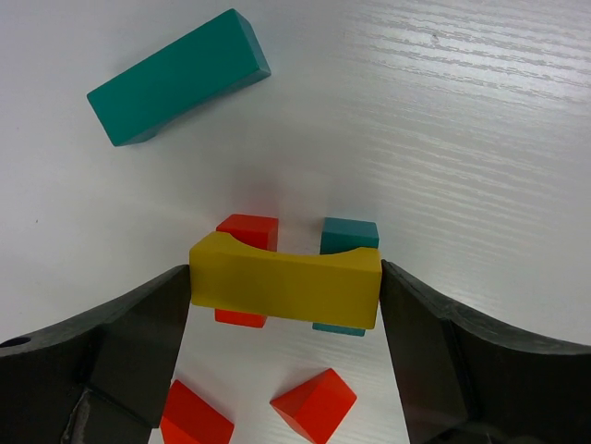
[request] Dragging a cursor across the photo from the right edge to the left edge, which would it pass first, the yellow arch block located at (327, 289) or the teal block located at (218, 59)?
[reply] The yellow arch block.
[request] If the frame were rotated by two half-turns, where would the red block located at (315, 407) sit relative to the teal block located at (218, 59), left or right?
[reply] Right.
